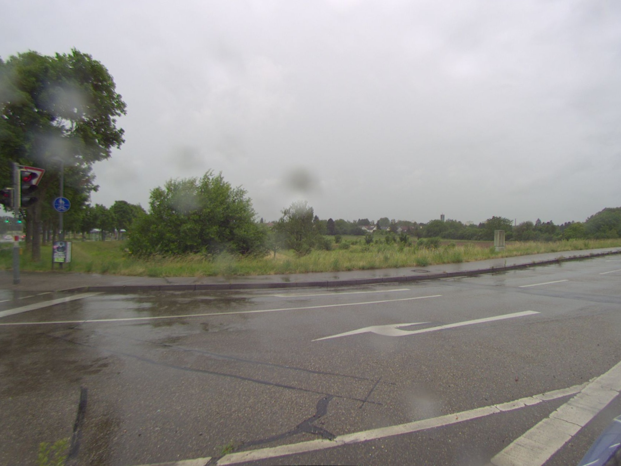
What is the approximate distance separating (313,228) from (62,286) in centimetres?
3842

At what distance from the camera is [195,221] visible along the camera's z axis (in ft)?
70.9

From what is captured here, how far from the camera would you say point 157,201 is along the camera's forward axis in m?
22.6

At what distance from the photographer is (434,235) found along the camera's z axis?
71.0 m

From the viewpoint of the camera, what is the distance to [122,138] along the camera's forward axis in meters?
19.6

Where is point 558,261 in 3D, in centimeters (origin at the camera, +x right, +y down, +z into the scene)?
(1266, 138, 1950)

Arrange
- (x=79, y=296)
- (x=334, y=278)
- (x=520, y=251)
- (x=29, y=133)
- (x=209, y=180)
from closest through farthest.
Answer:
(x=79, y=296) < (x=334, y=278) < (x=29, y=133) < (x=520, y=251) < (x=209, y=180)

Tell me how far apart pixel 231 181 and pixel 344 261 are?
13.5m

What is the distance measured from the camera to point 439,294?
376 inches

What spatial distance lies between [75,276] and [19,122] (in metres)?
7.99

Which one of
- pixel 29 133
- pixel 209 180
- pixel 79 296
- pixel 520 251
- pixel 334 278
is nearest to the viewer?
pixel 79 296

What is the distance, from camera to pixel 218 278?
42.6 feet

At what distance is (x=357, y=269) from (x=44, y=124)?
13613mm

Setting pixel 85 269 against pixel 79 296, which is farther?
pixel 85 269

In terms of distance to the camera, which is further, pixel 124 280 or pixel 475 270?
pixel 475 270

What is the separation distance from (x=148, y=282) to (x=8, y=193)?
17.5 ft

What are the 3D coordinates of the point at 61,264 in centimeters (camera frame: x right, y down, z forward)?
(-1154, 141, 1804)

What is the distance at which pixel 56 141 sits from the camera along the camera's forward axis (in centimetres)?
1684

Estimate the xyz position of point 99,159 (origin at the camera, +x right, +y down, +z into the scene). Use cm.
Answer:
(-996, -335, 1828)

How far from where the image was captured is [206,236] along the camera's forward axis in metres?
20.9

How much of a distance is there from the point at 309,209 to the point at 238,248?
26641 mm

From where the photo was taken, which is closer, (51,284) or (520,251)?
(51,284)

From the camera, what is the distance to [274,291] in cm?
1076
